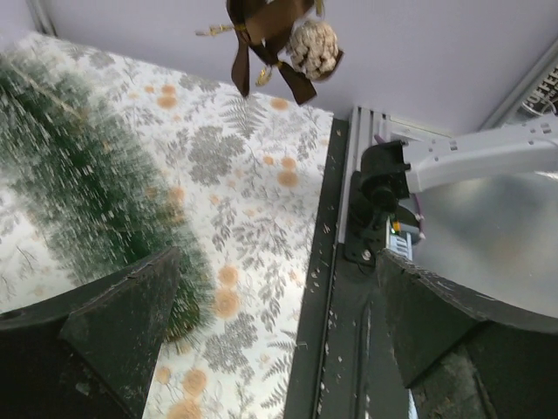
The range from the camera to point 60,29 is 78 cm.
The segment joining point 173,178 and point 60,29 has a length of 52 cm.
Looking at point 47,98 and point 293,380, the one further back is point 293,380.
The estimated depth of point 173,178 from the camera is 59 cm.
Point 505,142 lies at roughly 43 cm from the camera.
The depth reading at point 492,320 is 7 cm.
